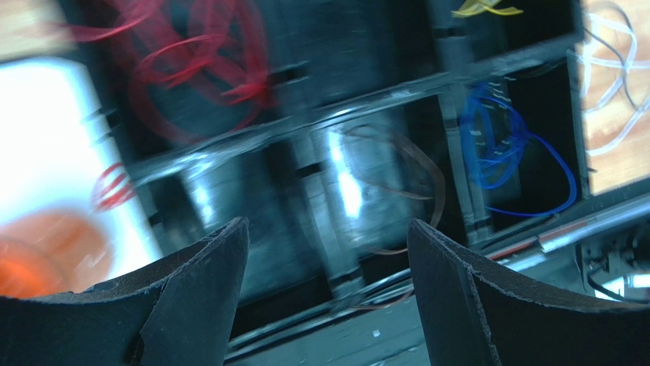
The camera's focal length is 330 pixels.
would 10 cm of forward travel leave the gripper short of the blue coil at pixel (501, 156)
yes
sideways offset the blue coil at pixel (501, 156) vs gripper
Answer in cm.
18.5 right
